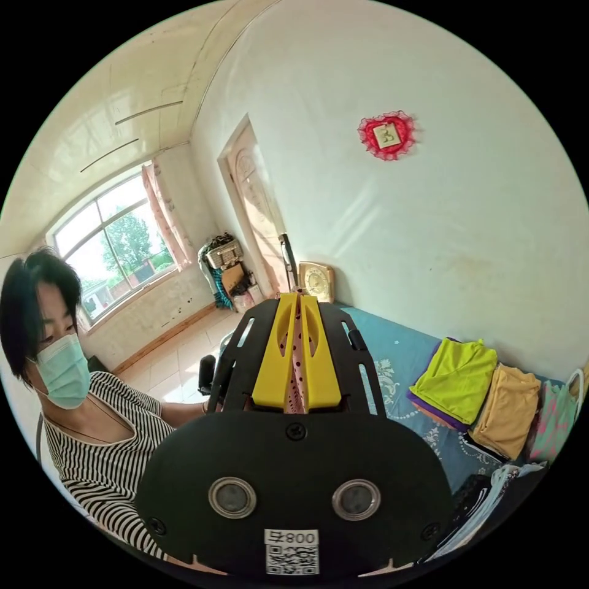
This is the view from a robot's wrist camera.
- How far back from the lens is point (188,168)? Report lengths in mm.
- 2200 mm
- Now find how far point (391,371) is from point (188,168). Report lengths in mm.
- 3966 mm
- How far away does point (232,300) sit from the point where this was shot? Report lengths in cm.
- 271.9 cm
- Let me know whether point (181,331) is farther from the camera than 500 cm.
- no
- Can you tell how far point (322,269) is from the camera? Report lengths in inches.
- 50.1 in
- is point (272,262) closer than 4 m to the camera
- yes
